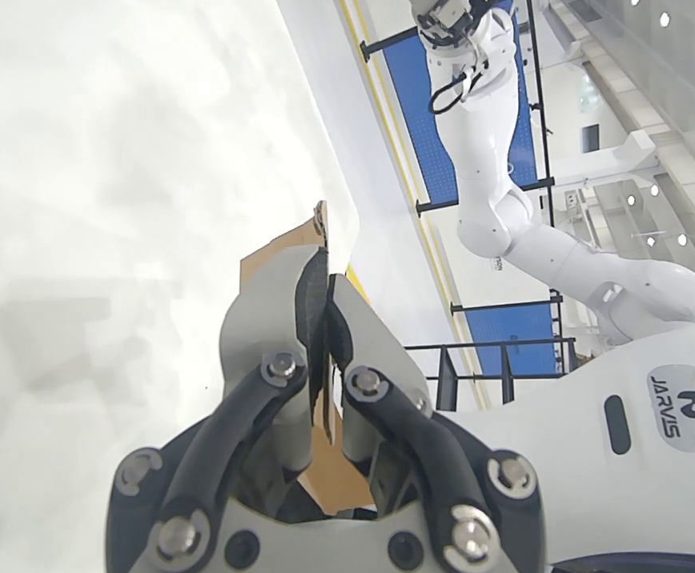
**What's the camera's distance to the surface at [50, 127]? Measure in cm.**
approximately 27.6cm

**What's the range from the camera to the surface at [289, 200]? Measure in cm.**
approximately 60.5cm

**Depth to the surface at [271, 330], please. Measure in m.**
approximately 0.102m

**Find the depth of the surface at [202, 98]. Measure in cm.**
approximately 43.9cm

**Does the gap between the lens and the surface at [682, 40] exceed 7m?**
no

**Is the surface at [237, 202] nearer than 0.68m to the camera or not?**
yes

